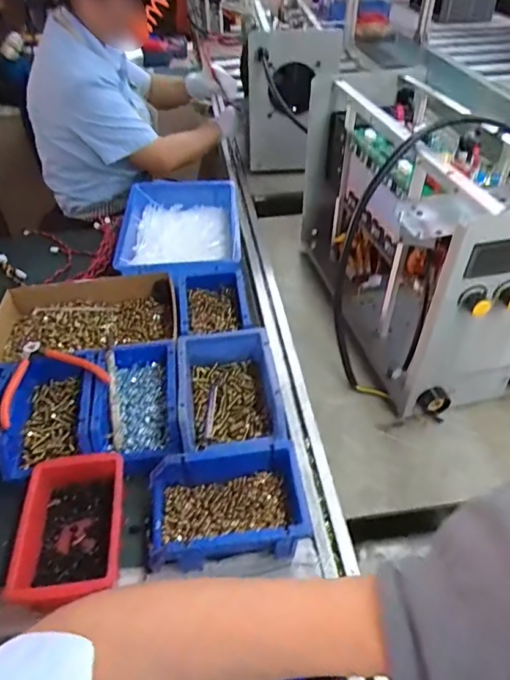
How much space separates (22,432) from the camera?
0.569m

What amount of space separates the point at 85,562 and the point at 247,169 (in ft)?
3.262

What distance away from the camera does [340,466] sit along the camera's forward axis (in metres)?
0.587

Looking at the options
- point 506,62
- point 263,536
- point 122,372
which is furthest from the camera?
point 506,62

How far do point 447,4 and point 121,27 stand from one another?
201.7cm

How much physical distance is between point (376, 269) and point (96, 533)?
1.933ft

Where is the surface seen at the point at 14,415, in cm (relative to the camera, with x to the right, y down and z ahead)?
(-28.5, 9.0, 56.3)

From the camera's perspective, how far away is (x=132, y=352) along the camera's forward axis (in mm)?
644

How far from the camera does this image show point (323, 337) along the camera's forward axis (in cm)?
76.1

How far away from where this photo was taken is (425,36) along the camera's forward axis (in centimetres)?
204.2

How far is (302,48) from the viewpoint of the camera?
3.357ft

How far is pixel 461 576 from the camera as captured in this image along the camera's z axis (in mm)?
225

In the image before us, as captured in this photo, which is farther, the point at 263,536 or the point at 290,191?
the point at 290,191

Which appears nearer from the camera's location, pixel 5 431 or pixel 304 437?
pixel 5 431

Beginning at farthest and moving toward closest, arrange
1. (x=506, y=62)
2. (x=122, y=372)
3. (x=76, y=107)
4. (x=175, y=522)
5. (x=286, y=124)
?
(x=506, y=62)
(x=286, y=124)
(x=76, y=107)
(x=122, y=372)
(x=175, y=522)

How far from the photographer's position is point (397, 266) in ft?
2.177

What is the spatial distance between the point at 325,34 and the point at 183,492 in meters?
1.003

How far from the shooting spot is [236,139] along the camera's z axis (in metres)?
1.336

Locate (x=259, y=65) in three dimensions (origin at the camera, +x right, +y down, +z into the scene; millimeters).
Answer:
(10, -589, 1017)

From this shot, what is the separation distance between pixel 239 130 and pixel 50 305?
83.6 cm

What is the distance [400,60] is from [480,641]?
84.07 inches

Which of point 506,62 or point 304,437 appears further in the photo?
point 506,62

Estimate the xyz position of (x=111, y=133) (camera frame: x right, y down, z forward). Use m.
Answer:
(-0.319, -0.459, 1.057)
